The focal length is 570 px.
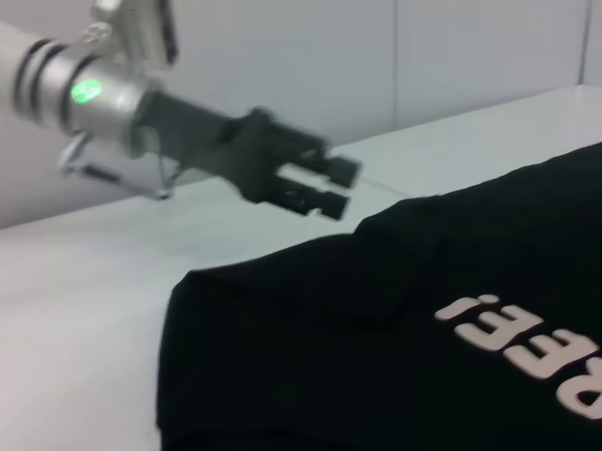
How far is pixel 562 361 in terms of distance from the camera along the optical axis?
0.353 m

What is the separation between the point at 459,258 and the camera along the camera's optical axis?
48.8 cm

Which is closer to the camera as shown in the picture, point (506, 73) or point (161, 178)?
point (161, 178)

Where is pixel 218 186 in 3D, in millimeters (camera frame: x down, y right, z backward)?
(-52, -115, -739)

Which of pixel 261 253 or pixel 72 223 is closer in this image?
pixel 261 253

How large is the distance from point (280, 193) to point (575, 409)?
237 millimetres

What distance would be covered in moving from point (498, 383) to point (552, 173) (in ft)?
1.261

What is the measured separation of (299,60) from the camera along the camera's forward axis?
2.749 feet

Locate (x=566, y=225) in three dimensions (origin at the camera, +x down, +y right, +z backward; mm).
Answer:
(-1, 238, -528)

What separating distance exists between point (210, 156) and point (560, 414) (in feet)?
0.926

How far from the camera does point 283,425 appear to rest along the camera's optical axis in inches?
12.71

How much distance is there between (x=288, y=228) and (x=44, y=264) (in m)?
0.241

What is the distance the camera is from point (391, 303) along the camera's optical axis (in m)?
0.431

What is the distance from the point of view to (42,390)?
1.246ft

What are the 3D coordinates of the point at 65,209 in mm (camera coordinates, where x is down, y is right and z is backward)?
(-22, -318, -756)

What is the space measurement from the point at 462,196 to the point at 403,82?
0.372 metres

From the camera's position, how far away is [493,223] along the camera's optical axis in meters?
0.548

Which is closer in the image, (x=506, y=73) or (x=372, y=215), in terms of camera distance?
(x=372, y=215)

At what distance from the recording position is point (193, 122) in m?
0.428

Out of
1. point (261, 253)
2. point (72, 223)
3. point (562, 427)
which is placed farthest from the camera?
point (72, 223)

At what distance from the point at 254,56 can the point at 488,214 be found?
1.371 feet

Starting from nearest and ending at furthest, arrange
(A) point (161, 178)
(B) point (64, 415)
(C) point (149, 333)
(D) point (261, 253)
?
(B) point (64, 415) < (C) point (149, 333) < (D) point (261, 253) < (A) point (161, 178)

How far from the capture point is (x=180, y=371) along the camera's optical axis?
1.235ft
